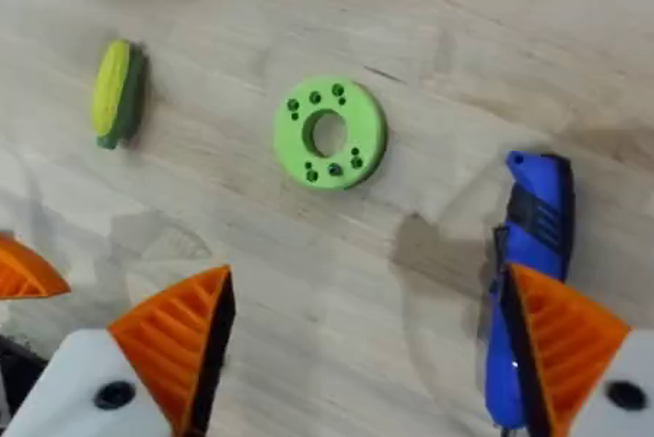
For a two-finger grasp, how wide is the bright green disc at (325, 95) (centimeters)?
The real width of the bright green disc at (325, 95) is roughly 9.0 cm.

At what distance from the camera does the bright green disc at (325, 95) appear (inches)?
From the lens, the bright green disc at (325, 95) is about 16.2 in away.

